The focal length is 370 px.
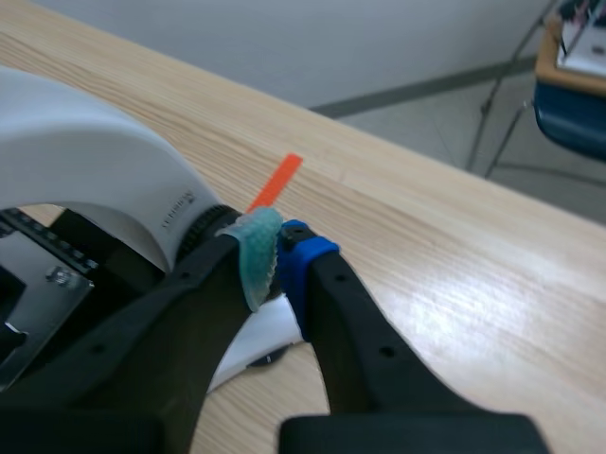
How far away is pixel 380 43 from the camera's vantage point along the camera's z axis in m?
1.176

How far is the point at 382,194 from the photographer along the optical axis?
398 millimetres

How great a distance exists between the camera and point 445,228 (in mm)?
375

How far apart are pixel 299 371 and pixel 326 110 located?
117.1 centimetres

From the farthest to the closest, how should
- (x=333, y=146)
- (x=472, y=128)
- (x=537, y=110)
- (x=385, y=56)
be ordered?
(x=472, y=128) > (x=385, y=56) > (x=537, y=110) > (x=333, y=146)

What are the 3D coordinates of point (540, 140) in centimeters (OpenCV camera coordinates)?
(83.0, -30.4, 131.6)

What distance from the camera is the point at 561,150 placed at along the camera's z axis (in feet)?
4.244

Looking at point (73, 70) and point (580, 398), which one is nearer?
point (580, 398)

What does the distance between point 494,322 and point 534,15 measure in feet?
3.774

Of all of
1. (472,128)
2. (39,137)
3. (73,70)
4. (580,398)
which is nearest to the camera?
(39,137)

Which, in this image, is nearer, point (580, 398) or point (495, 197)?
point (580, 398)

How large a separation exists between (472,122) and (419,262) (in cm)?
119.4

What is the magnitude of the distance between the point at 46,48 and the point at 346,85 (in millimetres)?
929

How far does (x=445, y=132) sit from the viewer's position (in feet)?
4.430

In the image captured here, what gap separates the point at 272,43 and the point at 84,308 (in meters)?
1.045

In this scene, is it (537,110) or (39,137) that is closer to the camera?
(39,137)

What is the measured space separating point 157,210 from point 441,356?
0.870 ft

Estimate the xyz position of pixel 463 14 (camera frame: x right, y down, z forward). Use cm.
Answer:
(47.4, -64.7, 112.3)

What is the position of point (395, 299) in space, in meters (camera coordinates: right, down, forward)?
(0.081, 0.070, 0.348)

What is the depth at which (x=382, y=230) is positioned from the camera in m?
0.380

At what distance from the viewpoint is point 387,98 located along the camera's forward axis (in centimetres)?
138.2

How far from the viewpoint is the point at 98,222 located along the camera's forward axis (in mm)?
178

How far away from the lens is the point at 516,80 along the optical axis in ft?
4.705
